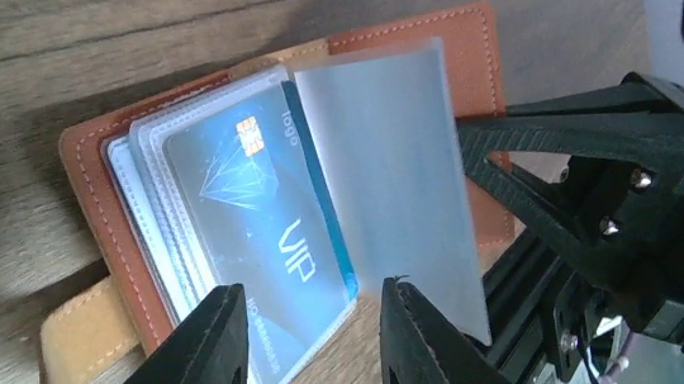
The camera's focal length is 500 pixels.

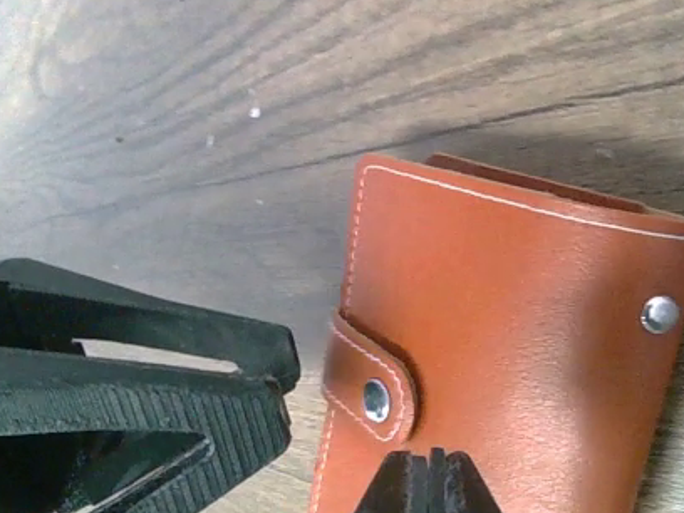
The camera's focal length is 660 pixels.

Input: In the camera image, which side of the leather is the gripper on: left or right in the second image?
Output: Left.
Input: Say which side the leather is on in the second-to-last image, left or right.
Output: Right.
